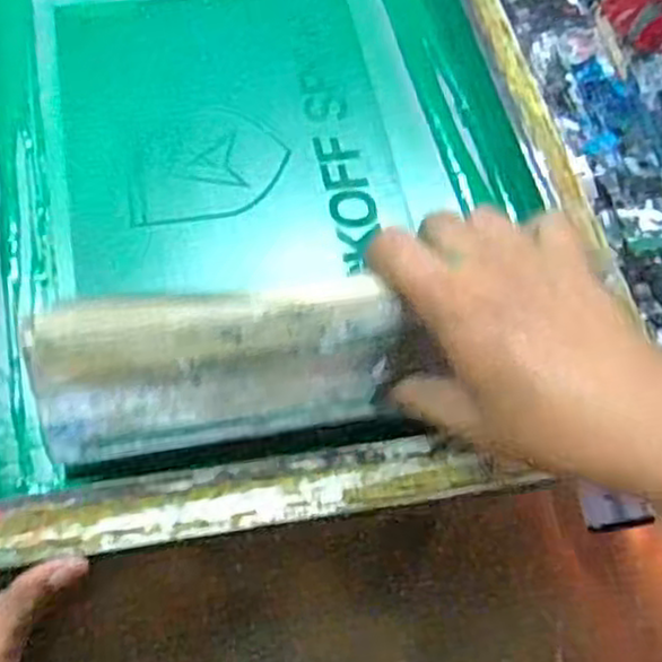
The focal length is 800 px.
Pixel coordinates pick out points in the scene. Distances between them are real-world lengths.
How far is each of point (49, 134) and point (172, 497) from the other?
0.265 metres

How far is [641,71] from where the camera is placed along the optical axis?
612mm

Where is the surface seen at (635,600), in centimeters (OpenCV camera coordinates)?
(17.0, 15.0, 49.8)

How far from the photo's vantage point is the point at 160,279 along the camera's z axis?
0.478 metres

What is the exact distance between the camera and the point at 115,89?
1.762 feet

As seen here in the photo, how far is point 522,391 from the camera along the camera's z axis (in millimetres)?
322

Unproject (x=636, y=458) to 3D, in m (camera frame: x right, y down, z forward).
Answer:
(0.109, 0.044, 0.311)

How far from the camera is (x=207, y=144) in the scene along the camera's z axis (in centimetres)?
52.8

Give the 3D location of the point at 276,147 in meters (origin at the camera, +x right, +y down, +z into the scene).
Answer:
(-0.038, -0.126, 0.530)

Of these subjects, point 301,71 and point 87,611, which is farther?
point 301,71

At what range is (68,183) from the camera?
0.494m

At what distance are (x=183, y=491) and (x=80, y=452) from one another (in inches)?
2.10

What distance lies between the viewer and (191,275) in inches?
19.00

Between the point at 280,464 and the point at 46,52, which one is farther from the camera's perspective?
the point at 46,52

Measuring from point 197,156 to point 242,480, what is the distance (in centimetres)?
23.3

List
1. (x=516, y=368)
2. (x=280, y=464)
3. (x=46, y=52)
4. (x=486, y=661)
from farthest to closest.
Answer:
(x=46, y=52) > (x=486, y=661) > (x=280, y=464) > (x=516, y=368)

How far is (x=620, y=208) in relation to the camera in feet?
1.920

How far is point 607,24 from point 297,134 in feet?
0.901

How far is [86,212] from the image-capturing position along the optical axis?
0.489 meters

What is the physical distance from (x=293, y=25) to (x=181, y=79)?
0.320ft

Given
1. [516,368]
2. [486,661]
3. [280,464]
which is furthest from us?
[486,661]

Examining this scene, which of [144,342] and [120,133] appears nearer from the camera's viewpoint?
[144,342]

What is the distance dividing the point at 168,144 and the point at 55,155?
0.076m
